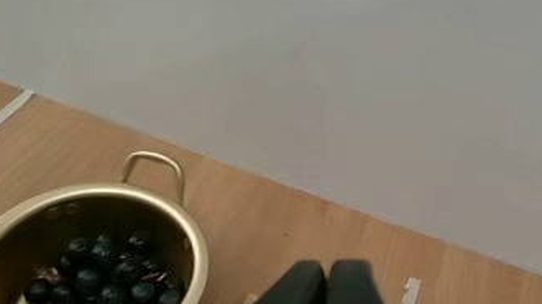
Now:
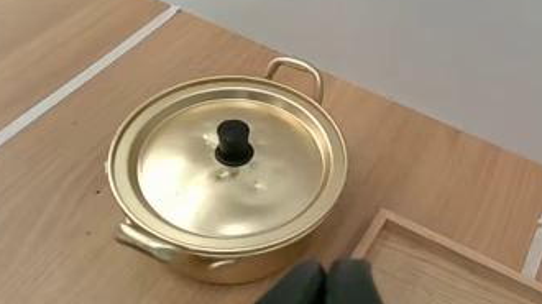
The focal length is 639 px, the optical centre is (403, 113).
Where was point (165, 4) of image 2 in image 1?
[17, 89]
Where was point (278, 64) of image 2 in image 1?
[136, 159]
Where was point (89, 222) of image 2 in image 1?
out of view
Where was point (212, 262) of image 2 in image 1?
out of view
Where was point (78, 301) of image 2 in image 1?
out of view
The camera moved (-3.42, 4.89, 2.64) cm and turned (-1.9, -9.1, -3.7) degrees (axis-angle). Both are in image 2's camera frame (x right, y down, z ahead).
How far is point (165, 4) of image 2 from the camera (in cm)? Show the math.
In image 1: (17, 89)
Lens distortion: small
Without the rotation = (17, 89) rotated by (1.9, 9.1, 3.7) degrees = (146, 50)
Disparity in y = 50 - 4 = 46 px
Pixels from centre = 50 - 113 = -63 px
Depth = (focal length * move down - pixels from centre * move ahead) / disparity = (639 * 4.89 - (-63) * 2.64) / 46 = (3124.71 - (-166.32)) / 46 = 3291.03 / 46 = 71.5 cm
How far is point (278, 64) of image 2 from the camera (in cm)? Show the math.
In image 1: (136, 159)
Lens distortion: small
Without the rotation = (136, 159) rotated by (1.9, 9.1, 3.7) degrees = (247, 123)
Disparity in y = 123 - 64 = 59 px
Pixels from centre = 123 - 113 = 10 px
Depth = (focal length * move down - pixels from centre * move ahead) / disparity = (639 * 4.89 - 10 * 2.64) / 59 = (3124.71 - 26.4) / 59 = 3098.31 / 59 = 52.5 cm
